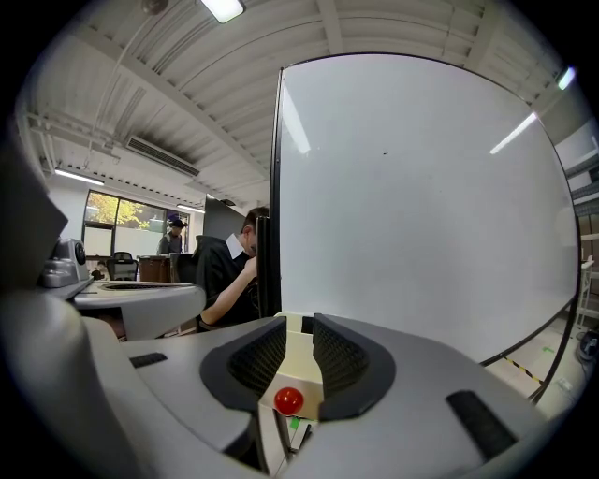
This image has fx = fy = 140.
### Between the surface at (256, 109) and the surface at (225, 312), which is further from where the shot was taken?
the surface at (256, 109)

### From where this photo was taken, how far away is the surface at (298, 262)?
about 9.1 inches

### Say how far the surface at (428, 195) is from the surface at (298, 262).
about 9.5 inches

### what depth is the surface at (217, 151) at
about 80.1 inches

